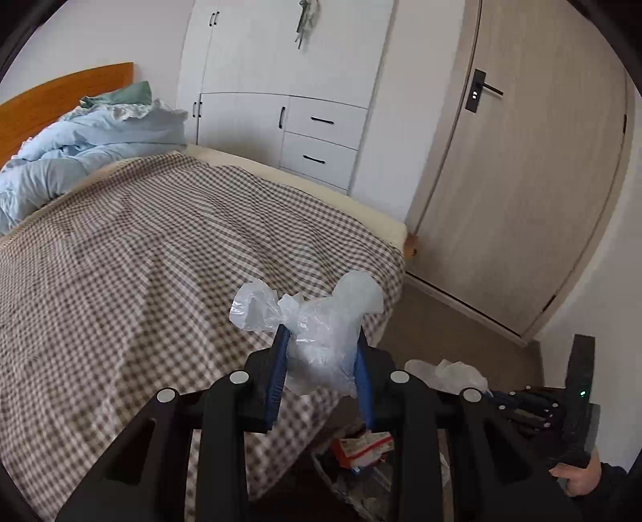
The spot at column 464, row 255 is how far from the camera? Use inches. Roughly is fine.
It's about 38 inches away.
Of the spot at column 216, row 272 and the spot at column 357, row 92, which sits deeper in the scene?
That's the spot at column 357, row 92.
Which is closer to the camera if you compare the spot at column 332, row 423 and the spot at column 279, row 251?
Closer: the spot at column 279, row 251
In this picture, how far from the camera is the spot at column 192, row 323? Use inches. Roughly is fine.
Somewhere near 10 inches.
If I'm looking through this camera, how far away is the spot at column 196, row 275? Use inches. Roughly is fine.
Around 13 inches.
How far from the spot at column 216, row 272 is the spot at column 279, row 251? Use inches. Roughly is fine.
Best guess: 4 inches.
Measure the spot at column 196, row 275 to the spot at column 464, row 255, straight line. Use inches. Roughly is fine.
I get 42 inches.
